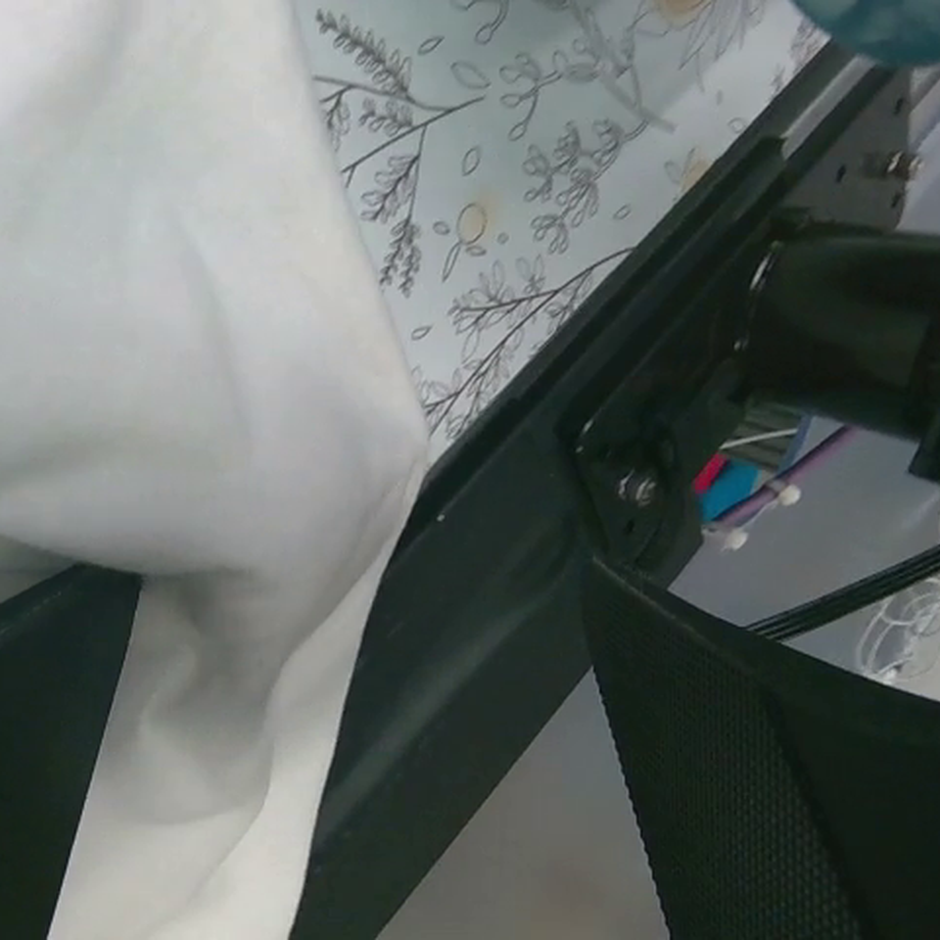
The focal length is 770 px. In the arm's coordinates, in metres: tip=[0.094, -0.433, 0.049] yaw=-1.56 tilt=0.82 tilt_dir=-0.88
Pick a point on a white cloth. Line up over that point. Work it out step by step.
White cloth: pixel (67, 318)
Spot straight below the gripper: (321, 551)
Error right in the image ≈ -0.038 m
Error up in the image ≈ 0.049 m
Image right, in the arm's axes = (cos(yaw), sin(yaw)) = (cos(-1.56), sin(-1.56)) = (0.011, -1.000)
Image up, in the arm's axes = (-sin(yaw), cos(yaw)) = (1.000, 0.011)
Move = error right × image right + error up × image up = -0.038 × (0.011, -1.000) + 0.049 × (1.000, 0.011) = (0.049, 0.039) m
Goal = tip + move = (0.094, -0.433) + (0.049, 0.039) = (0.143, -0.394) m
Distance to move = √(0.049² + 0.039²) = 0.063 m
Lined up before moving (within 0.02 m)? 0.063 ≥ 0.02, so no
